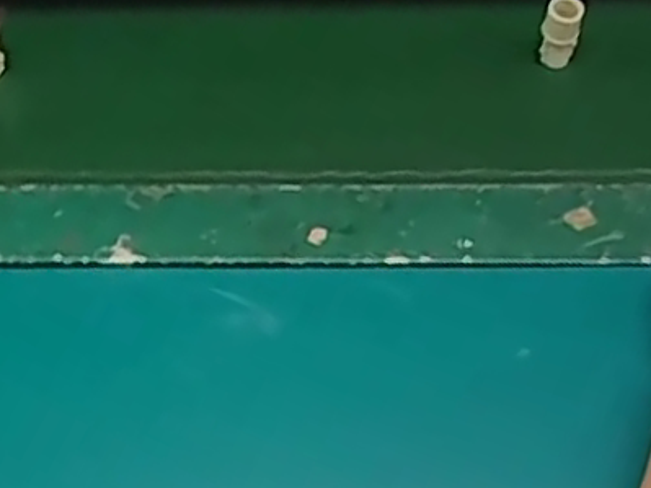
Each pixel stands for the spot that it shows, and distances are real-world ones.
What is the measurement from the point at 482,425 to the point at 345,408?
0.060 metres

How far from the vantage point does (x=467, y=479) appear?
1.453ft

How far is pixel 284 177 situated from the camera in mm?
550

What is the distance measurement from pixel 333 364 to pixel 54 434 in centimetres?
12.5

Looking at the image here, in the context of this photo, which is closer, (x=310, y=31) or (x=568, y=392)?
(x=568, y=392)

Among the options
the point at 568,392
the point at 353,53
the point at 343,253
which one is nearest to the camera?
the point at 568,392

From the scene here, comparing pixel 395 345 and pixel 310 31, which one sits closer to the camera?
pixel 395 345

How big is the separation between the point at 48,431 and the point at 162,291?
0.081 m

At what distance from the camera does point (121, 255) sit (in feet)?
1.693

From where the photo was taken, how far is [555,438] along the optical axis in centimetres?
45.1

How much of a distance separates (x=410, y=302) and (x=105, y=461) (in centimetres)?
15.2

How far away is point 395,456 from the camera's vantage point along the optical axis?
0.451 m

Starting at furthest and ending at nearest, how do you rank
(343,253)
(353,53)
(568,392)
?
(353,53) → (343,253) → (568,392)

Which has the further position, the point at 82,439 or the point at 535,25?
the point at 535,25

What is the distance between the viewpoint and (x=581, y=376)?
0.465 metres

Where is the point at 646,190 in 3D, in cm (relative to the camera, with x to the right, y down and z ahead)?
(16.1, -2.7, 52.4)

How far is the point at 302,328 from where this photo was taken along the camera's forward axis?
1.601 ft

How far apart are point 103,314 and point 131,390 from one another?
0.138 ft

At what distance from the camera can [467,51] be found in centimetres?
57.7

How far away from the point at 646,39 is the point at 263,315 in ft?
0.916

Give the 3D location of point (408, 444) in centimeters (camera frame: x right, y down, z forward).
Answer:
(3.5, 8.5, 45.4)

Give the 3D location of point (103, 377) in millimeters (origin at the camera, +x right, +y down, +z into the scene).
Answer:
(-99, 60, 481)

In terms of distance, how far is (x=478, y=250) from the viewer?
50.5cm
